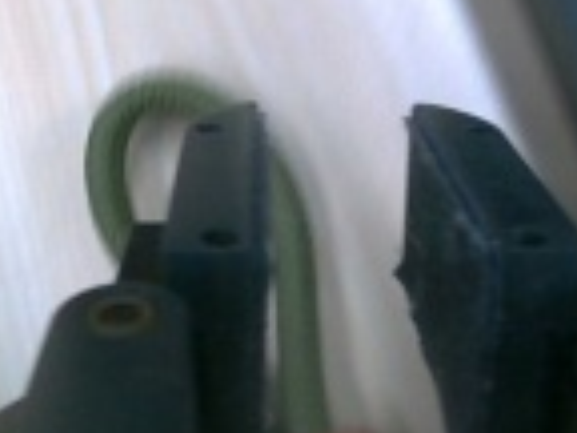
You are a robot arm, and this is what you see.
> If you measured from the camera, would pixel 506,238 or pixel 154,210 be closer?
pixel 506,238
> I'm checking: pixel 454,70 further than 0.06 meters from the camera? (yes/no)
yes
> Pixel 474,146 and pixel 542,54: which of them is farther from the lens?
pixel 542,54
